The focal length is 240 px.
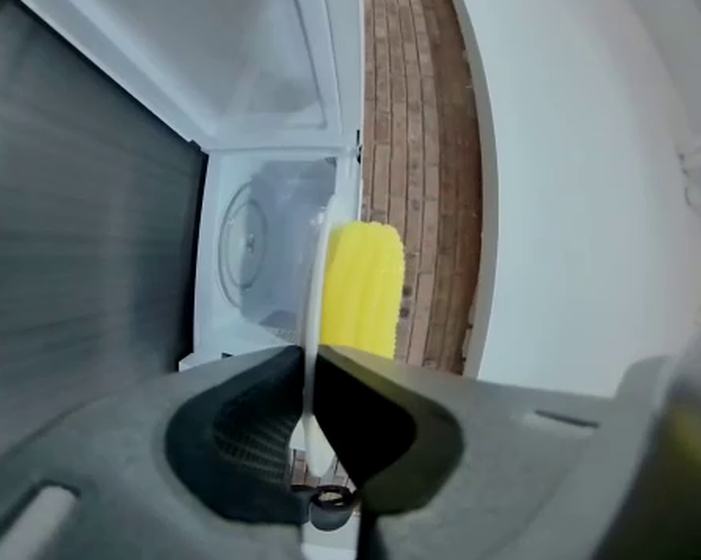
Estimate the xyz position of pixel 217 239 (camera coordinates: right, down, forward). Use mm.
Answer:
(-192, -55, 304)

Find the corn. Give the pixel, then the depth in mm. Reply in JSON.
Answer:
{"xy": [363, 289], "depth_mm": 143}

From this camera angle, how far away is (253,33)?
4.07 inches

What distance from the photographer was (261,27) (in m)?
0.10

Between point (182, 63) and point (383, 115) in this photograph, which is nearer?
point (182, 63)

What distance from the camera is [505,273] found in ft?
2.18

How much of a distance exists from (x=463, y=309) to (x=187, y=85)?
0.91 m

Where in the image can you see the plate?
[314,292]

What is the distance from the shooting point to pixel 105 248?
0.16 metres

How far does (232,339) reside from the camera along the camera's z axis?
33.0 cm

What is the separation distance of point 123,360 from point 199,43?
1.101ft

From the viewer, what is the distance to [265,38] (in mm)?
109

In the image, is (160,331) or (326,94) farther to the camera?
(160,331)

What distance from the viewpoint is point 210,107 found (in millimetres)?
183

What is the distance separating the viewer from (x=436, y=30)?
66.3 cm

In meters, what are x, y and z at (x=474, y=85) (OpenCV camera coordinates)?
(0.488, -0.676, 0.655)

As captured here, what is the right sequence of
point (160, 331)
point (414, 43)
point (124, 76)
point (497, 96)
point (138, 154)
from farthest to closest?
point (414, 43)
point (497, 96)
point (160, 331)
point (138, 154)
point (124, 76)

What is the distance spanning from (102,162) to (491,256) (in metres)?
0.87

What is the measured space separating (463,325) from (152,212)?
2.978ft
